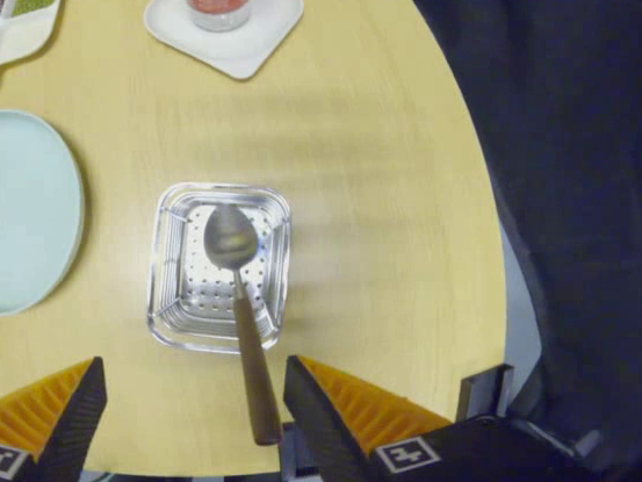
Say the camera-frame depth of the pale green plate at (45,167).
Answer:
Approximately 24.5 cm.
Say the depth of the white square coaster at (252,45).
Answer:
Approximately 28.8 cm.
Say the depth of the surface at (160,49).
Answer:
Approximately 27.9 cm.
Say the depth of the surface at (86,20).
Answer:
Approximately 26.5 cm.
